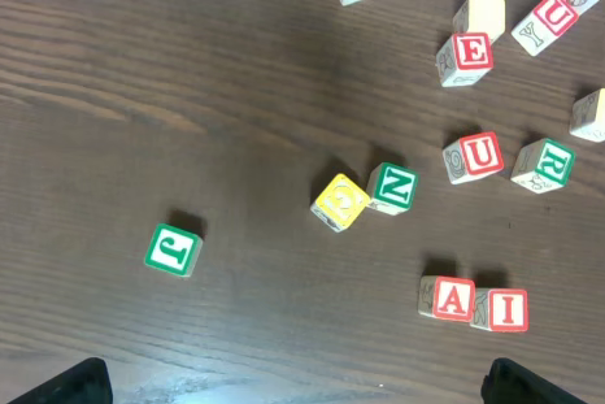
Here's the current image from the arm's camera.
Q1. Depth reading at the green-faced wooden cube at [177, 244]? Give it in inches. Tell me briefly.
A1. About 11.4 inches from the camera.

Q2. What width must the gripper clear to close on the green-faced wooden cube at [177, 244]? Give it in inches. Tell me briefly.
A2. Around 1.3 inches, I'd say.

